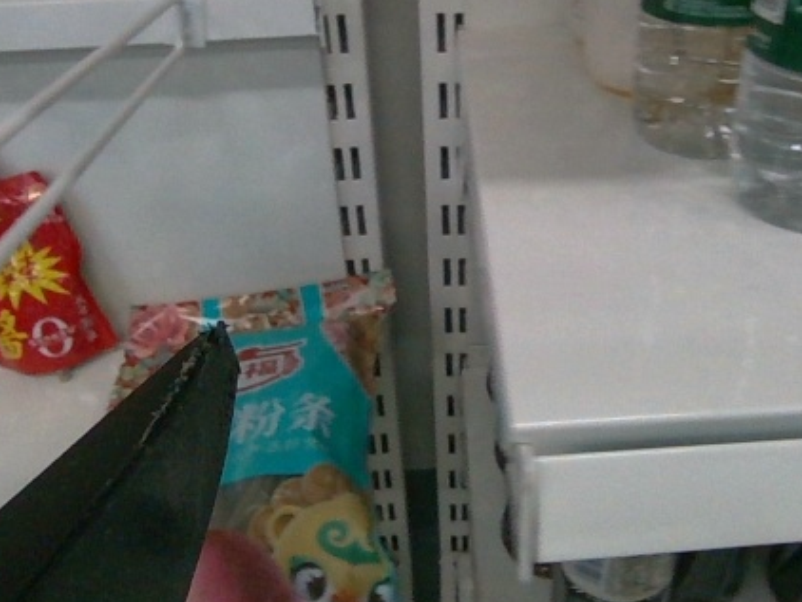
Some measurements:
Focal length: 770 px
Query: You're looking through the wrist camera. How would you move to aim straight at the teal noodle bag seen at 295,507? Use cm. Positive means right and up.
Result: -10.5, -28.6
Query: The teal noodle bag seen at 295,507: how far in front of the fingers, along the direction the hand points? Use cm.
Result: 19.0
